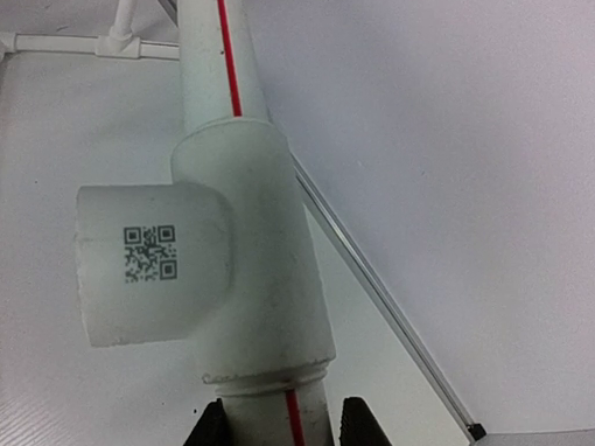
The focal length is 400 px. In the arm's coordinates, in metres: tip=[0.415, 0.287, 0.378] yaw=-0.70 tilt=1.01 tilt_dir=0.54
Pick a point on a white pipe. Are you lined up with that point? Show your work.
White pipe: at (209, 48)
Going straight down, the gripper lands at: (296, 413)
Offset right in the picture ≈ -0.035 m
Offset up in the picture ≈ 0.100 m
Picture right, in the arm's axes = (cos(yaw), sin(yaw)) = (cos(-0.70), sin(-0.70)) = (0.765, -0.644)
Picture up, in the arm's axes = (-sin(yaw), cos(yaw)) = (0.644, 0.765)
Move = offset right · picture right + offset up · picture up = -0.035 · (0.765, -0.644) + 0.100 · (0.644, 0.765) = (0.038, 0.099) m
Goal = tip + move = (0.415, 0.287) + (0.038, 0.099) = (0.453, 0.386) m
Length of the move = √(0.038² + 0.099²) = 0.106 m
Lined up (within 0.02 m)? 0.106 ≥ 0.02, so no
